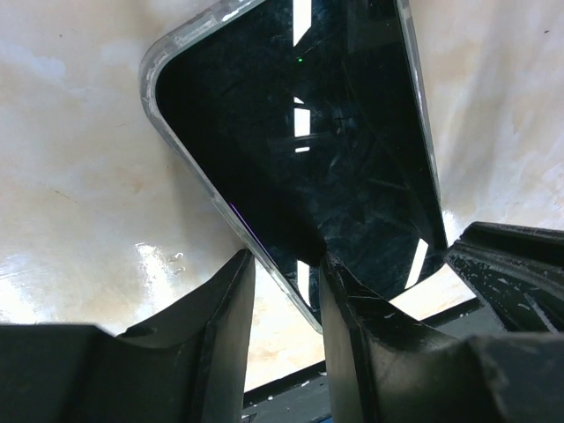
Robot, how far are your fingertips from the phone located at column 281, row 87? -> 68 millimetres
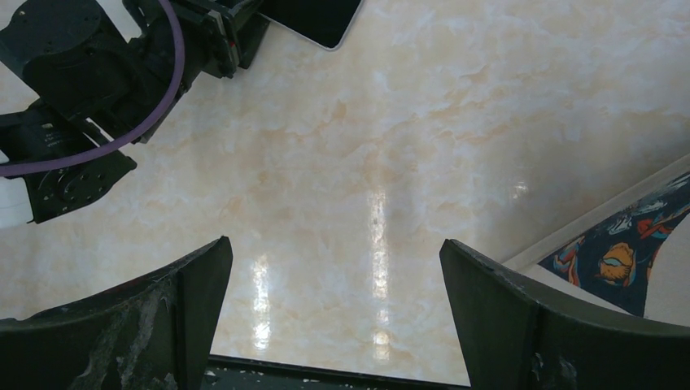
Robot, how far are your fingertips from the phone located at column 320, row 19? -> 304 millimetres
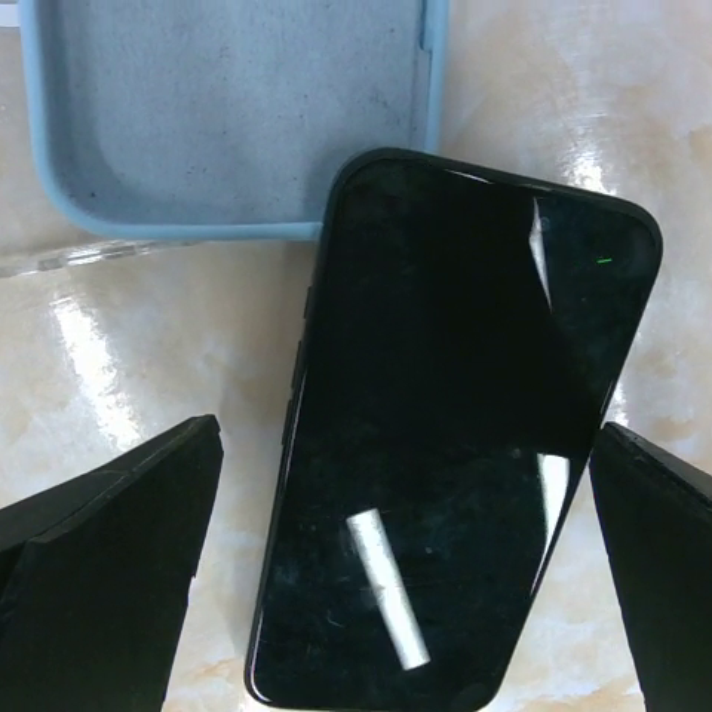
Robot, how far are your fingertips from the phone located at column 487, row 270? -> 45 millimetres
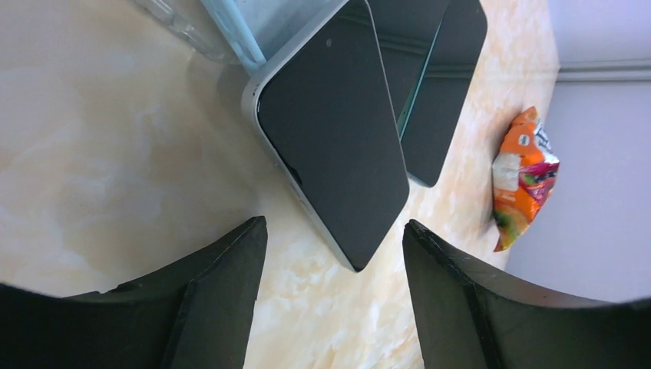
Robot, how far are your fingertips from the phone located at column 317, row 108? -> 53 millimetres
